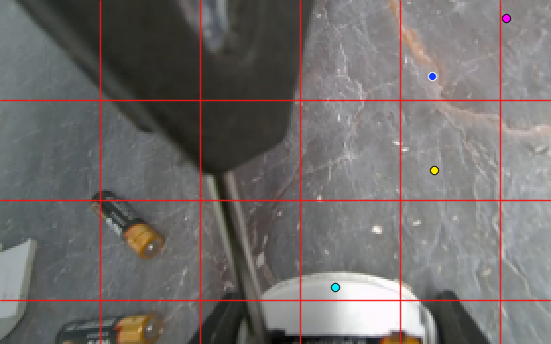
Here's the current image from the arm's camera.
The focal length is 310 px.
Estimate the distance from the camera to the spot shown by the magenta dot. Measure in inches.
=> In camera coordinates, the spot shown by the magenta dot has a depth of 4.2 in.
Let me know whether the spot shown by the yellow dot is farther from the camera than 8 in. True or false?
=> false
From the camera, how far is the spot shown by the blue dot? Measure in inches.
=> The depth of the spot shown by the blue dot is 4.6 in.
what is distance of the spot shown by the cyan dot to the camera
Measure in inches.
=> The spot shown by the cyan dot sits 3.8 in from the camera.
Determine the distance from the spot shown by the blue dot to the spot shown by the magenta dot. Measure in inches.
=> The segment joining the spot shown by the blue dot and the spot shown by the magenta dot has a length of 1.5 in.
